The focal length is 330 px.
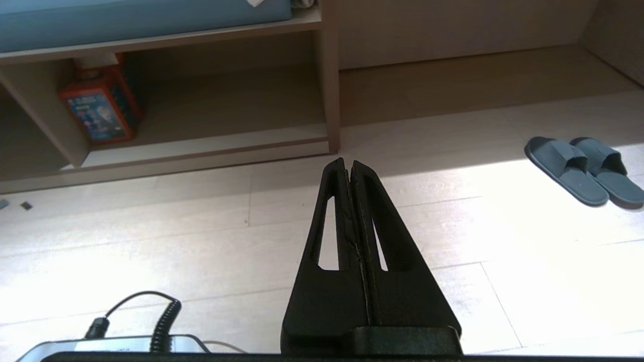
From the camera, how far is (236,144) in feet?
3.365

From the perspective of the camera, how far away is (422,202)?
924 millimetres

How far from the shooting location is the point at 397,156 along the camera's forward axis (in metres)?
1.053

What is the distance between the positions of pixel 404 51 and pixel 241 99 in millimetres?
724

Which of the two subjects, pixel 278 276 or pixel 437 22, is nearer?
pixel 278 276

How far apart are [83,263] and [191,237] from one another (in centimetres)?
28.1

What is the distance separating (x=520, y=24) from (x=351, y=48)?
72.1cm

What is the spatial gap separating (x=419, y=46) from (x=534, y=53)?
1.711 ft

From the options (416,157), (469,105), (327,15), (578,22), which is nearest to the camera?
(327,15)

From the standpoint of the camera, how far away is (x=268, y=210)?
0.935 metres

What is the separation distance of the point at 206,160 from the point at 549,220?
1.004m

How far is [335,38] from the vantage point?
0.808 m

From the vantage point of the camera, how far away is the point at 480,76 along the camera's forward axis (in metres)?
1.326

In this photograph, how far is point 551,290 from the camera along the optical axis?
0.730m

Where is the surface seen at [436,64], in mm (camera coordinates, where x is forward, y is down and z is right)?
(1413, -512, 486)

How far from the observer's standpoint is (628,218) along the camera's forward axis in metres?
0.846

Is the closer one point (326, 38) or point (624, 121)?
point (326, 38)

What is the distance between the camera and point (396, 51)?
138.7 centimetres

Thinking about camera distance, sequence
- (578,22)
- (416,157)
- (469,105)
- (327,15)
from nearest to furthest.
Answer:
(327,15) → (416,157) → (469,105) → (578,22)

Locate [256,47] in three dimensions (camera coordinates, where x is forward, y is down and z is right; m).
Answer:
(1.263, -0.524, -0.264)

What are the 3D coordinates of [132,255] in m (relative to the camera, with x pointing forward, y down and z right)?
(0.857, 0.196, -0.512)

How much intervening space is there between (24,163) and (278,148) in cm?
81.5

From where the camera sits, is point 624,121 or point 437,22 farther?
point 437,22
